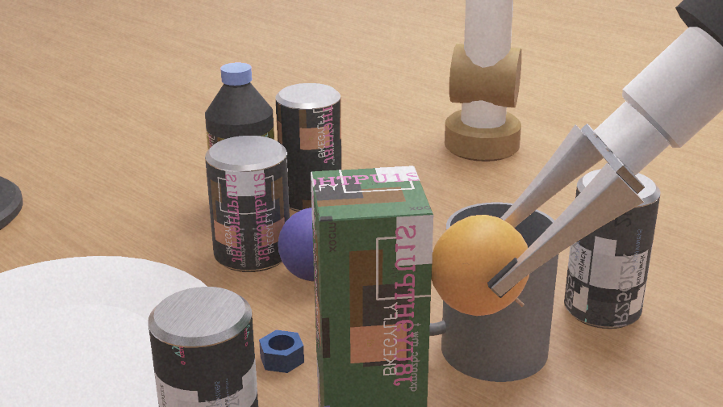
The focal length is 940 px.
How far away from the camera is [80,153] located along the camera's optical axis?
1.12m

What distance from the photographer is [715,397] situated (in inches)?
28.17

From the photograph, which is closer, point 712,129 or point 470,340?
point 470,340

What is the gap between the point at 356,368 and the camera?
0.61m

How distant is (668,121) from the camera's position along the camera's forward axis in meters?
0.54

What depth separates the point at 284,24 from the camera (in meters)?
1.59

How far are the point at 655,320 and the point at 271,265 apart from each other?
1.134ft

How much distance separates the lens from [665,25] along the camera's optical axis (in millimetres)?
1577

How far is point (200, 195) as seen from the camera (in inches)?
40.26

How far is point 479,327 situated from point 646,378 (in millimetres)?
141

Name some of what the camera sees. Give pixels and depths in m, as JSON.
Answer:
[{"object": "can", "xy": [247, 201], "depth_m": 0.843}, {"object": "nut", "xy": [282, 351], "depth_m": 0.742}]

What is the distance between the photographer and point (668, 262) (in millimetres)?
892

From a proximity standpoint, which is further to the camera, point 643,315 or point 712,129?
point 712,129

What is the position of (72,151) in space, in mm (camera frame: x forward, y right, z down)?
(1129, -346, -62)

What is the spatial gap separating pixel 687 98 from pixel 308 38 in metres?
1.04

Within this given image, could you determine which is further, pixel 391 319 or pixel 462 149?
pixel 462 149

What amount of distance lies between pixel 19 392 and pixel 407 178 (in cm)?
34.8

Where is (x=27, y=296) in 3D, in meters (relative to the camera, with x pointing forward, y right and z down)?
(0.827, -0.292, 0.082)
